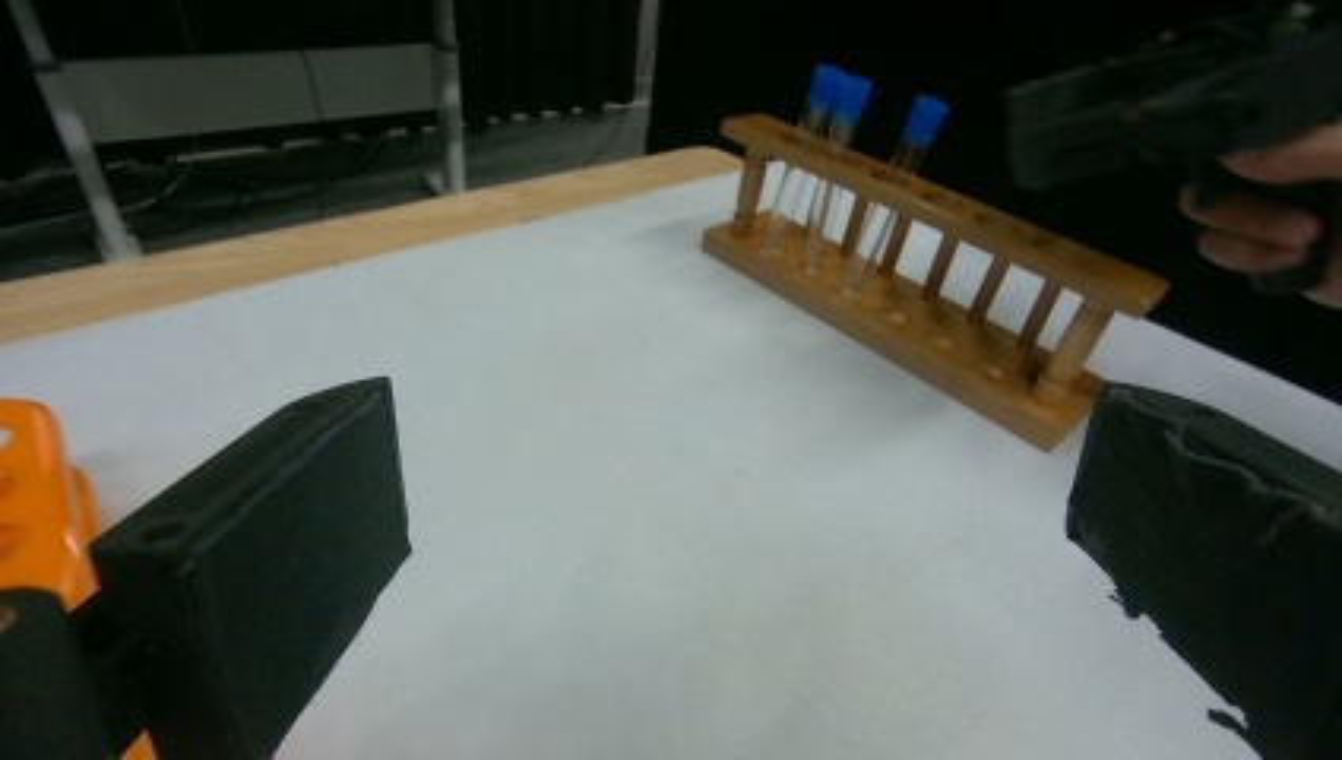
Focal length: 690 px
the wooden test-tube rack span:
21 centimetres
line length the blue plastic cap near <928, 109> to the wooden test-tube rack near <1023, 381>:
14 centimetres
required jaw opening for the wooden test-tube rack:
9 centimetres
